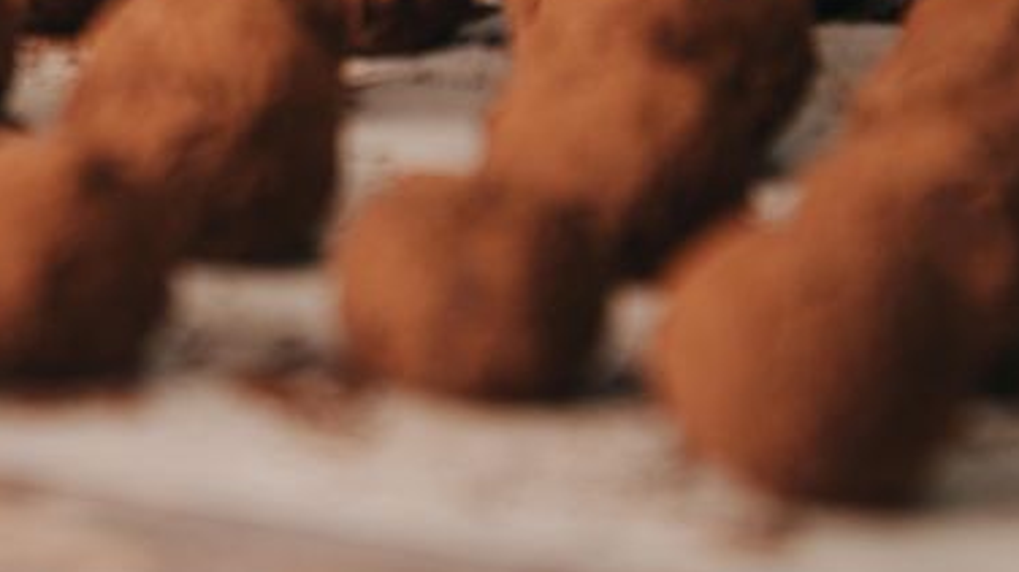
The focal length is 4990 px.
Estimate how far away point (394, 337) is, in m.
0.504
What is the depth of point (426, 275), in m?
0.503
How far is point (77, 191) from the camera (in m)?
0.506
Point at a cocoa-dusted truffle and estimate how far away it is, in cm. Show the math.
Position in the image: (817, 361)
Endpoints: (662, 321), (960, 399)
Apparent span = sqrt((960 - 662)**2 + (399 - 321)**2) = 308 px
Physical span ~ 3.0 cm
Distance = focal length * physical span / apparent span = 4990 * 3.0 / 308 = 48.6 cm
